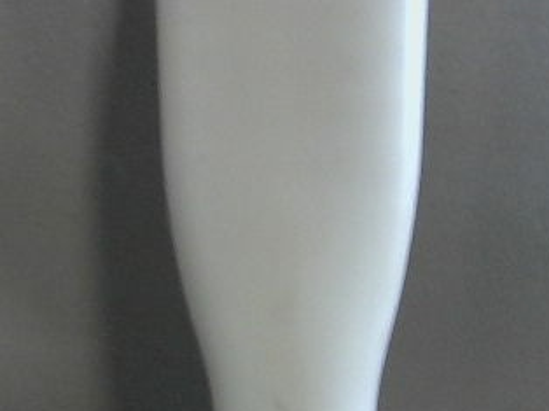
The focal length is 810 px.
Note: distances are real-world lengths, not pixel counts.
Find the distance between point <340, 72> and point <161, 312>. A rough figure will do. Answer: The estimated distance from point <161, 312> to point <340, 72> is 130 mm.
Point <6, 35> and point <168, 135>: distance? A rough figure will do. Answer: Straight-line distance, point <6, 35> to point <168, 135>: 118 mm.
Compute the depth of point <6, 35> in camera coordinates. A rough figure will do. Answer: Point <6, 35> lies at roughly 223 mm from the camera.
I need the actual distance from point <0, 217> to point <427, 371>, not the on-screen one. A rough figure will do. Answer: Measured point to point, point <0, 217> and point <427, 371> are 133 mm apart.
